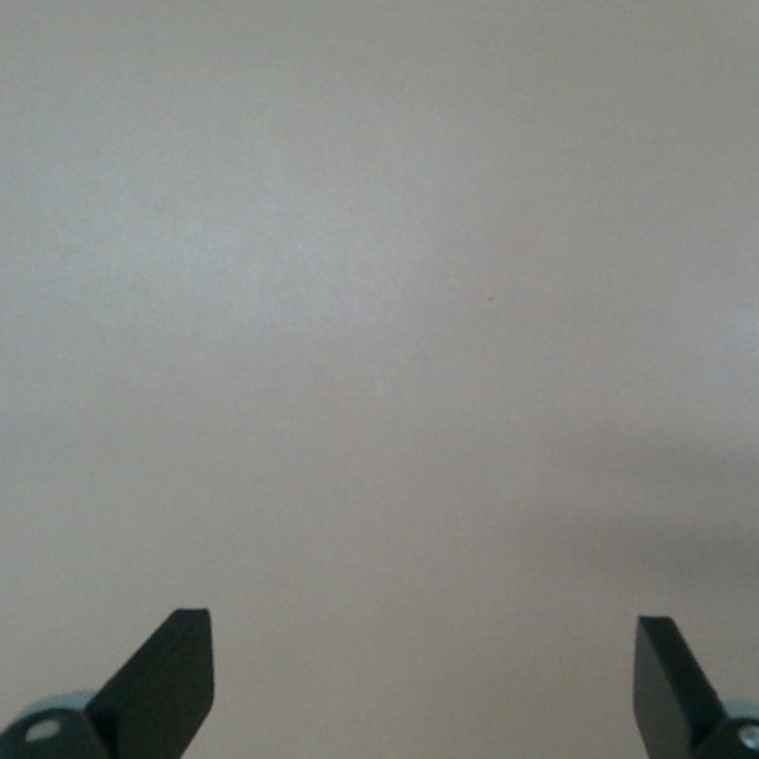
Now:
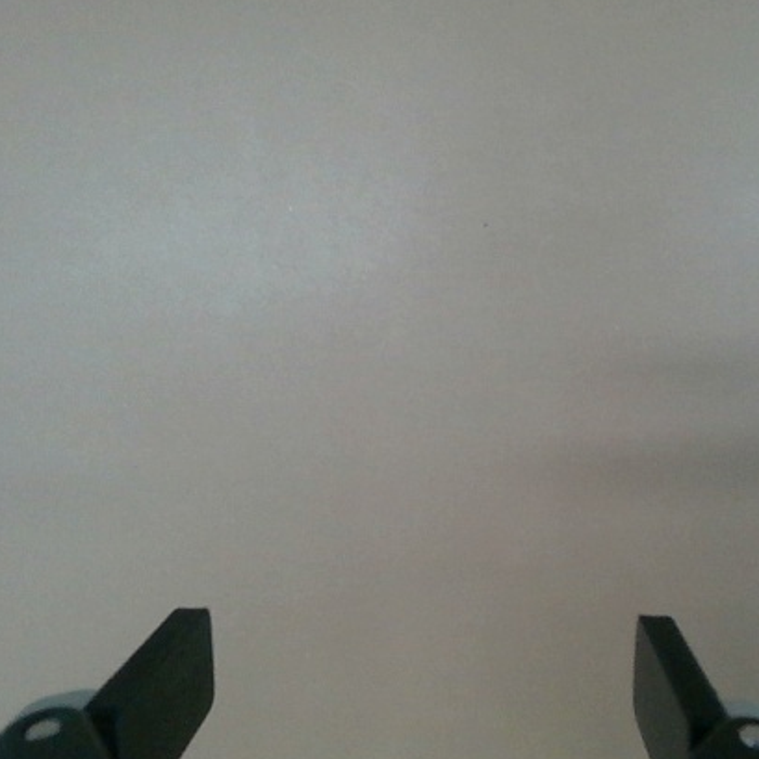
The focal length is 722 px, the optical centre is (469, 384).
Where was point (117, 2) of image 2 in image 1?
[171, 18]
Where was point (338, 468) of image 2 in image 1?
[297, 513]
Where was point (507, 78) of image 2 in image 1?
[536, 163]
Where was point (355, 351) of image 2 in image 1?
[337, 399]
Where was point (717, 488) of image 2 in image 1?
[673, 601]
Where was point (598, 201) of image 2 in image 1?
[604, 296]
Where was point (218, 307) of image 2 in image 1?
[208, 329]
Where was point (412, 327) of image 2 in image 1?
[399, 386]
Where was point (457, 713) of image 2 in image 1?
out of view
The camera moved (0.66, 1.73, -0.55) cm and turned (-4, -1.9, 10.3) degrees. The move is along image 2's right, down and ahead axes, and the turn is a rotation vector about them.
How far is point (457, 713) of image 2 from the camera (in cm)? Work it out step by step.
Same point in image 1: out of view, so can't triangulate
Depth: about 67.4 cm
